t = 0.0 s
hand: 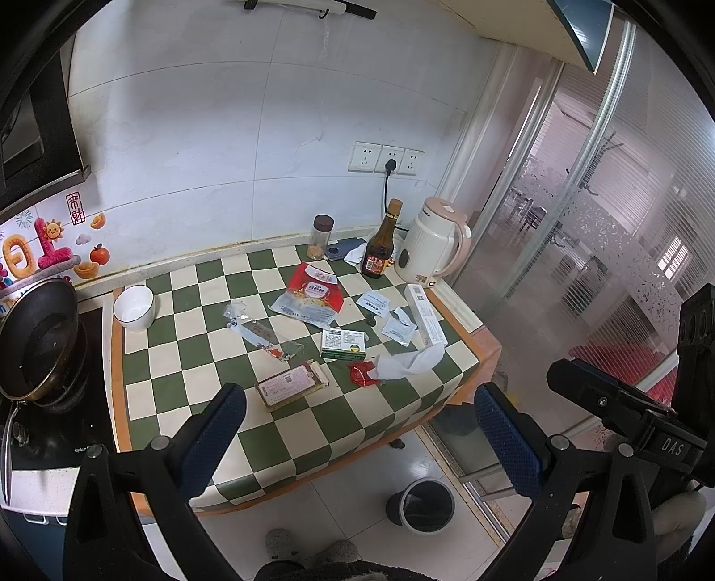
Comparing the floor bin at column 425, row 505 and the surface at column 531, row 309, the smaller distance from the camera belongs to the surface at column 531, row 309.
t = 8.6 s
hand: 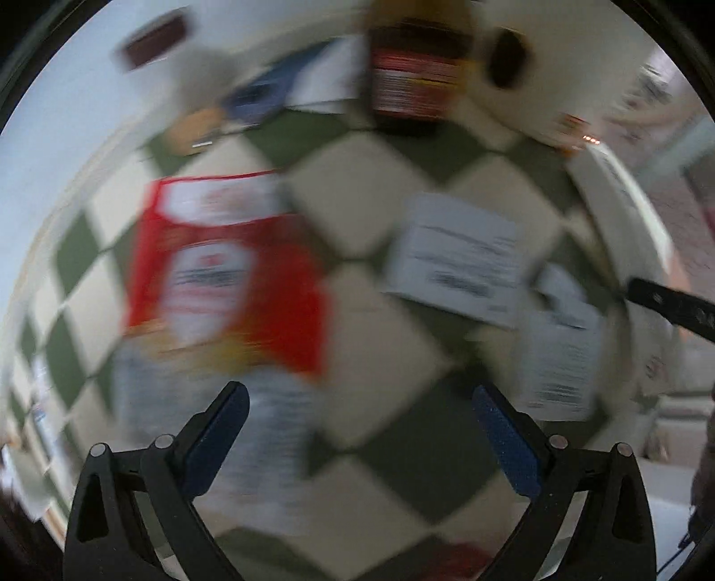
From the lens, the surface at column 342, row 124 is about 17.2cm away.
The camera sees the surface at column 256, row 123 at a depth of 17.0cm.
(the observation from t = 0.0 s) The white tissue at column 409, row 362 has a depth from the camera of 47.9cm.
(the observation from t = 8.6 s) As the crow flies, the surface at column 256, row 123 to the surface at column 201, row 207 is 8.1cm.
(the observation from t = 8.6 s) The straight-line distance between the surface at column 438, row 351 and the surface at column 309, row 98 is 21.2cm.
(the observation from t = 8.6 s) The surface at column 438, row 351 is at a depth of 14.3cm.
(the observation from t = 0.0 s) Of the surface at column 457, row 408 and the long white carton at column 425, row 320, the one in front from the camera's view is the long white carton at column 425, row 320.
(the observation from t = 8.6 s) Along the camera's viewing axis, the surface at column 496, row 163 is 16.9cm out.
